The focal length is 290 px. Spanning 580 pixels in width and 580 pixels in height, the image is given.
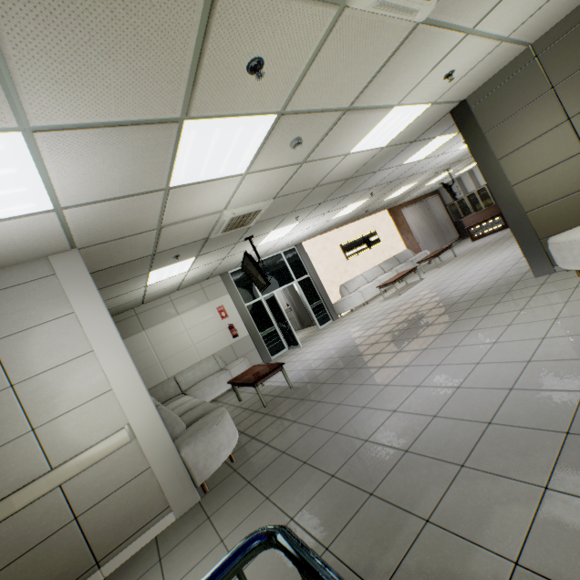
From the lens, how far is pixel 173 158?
2.74 metres

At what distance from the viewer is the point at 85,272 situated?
3.44 meters

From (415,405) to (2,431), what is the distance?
413cm

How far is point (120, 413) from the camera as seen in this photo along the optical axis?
329 centimetres

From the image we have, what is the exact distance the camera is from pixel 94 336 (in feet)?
10.9

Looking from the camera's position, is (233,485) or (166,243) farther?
(166,243)

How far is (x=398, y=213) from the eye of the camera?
49.1 feet

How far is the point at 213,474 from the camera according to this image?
3.85 metres

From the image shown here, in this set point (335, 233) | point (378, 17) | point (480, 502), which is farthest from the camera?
point (335, 233)

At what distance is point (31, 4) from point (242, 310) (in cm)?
858

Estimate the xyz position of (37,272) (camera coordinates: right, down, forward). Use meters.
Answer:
(-2.81, -0.20, 3.25)

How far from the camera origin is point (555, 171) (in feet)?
14.5

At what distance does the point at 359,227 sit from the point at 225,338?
7.96 meters

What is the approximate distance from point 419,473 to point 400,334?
3.72 meters

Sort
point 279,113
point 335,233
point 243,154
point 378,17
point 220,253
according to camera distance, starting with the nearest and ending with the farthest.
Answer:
point 378,17 → point 279,113 → point 243,154 → point 220,253 → point 335,233

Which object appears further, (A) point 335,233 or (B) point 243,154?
(A) point 335,233

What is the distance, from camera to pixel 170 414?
13.5 feet

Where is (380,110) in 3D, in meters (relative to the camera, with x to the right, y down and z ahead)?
(1.19, -2.36, 3.84)

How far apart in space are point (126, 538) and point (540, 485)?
373 cm

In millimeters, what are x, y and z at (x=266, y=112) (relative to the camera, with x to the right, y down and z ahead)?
(-220, -1679, 2759)

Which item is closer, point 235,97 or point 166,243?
point 235,97

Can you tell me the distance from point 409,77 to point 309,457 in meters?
4.44

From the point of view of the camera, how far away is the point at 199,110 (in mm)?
2308
